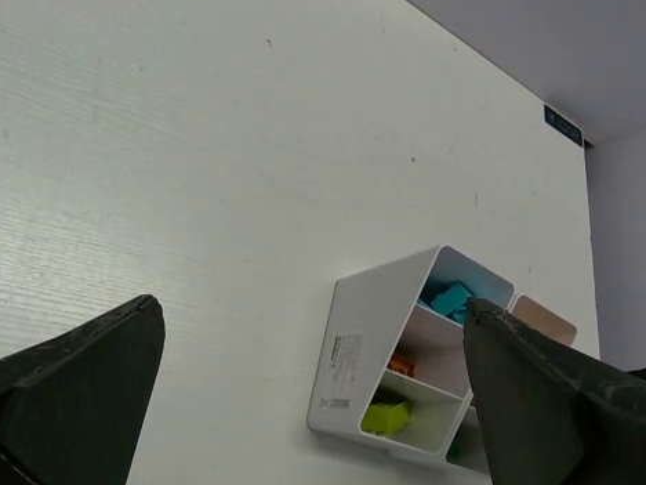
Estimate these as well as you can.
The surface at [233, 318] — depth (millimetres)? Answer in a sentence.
Measured from the camera, the surface at [233, 318] is 447 millimetres away.
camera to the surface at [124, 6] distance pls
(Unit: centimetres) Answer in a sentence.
The surface at [124, 6] is at a depth of 45.2 centimetres.
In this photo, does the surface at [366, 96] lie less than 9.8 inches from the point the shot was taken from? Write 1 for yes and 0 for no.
0
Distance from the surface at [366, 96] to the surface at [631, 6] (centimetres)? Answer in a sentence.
Measured point to point, the surface at [631, 6] and the surface at [366, 96] are 36.0 centimetres apart.
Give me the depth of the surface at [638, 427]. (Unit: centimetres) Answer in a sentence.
The estimated depth of the surface at [638, 427] from the camera is 6.4 centimetres.
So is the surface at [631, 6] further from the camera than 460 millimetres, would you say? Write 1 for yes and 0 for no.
1
